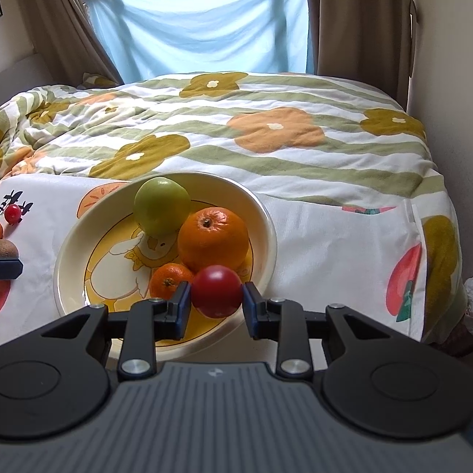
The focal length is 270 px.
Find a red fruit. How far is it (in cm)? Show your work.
Pixel: (216, 295)
Edge pixels: (216, 265), (216, 318)
Span in the image = 318 − 265 = 53 px
Actual span ≈ 2.8 cm
Distance = focal length × actual span ÷ span in the image = 270 × 2.8 ÷ 53 = 14.3 cm
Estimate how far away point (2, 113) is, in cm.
81.6
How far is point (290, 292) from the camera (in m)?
0.208
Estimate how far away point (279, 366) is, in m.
0.058
